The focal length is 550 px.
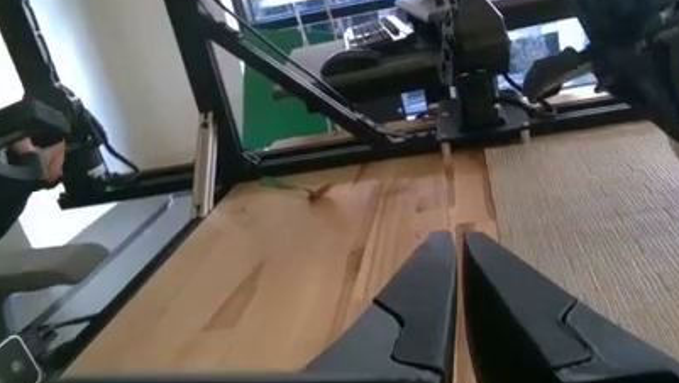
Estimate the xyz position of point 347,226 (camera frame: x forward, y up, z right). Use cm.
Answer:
(60.2, -3.7, 1.1)

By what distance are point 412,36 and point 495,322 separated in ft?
3.554

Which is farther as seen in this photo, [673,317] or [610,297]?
[610,297]

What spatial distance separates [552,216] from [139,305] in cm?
40.1

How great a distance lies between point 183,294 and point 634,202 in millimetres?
437

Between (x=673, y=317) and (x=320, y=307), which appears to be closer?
(x=673, y=317)

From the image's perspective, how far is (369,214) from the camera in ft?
2.019

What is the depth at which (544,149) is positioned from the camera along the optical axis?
2.166ft

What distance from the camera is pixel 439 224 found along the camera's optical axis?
0.553 metres

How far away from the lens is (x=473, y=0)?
663 mm

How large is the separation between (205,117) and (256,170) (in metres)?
0.102

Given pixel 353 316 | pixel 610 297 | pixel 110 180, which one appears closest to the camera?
pixel 610 297

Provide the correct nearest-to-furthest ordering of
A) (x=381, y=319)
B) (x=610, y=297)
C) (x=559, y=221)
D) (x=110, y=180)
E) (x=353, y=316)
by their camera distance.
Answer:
(x=381, y=319), (x=610, y=297), (x=353, y=316), (x=559, y=221), (x=110, y=180)

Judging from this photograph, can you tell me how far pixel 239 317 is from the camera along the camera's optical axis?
49.0 centimetres

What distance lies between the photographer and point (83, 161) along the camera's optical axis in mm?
857

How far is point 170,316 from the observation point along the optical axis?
0.522 meters

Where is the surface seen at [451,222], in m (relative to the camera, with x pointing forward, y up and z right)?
(0.549, -0.031, 0.114)

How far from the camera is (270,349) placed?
0.438m

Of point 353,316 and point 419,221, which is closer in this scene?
point 353,316

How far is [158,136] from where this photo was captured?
3.351 meters

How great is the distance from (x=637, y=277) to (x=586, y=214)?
0.358ft

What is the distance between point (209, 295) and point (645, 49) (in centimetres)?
43.5

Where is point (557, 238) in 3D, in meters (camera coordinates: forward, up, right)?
(0.471, -0.042, 0.194)
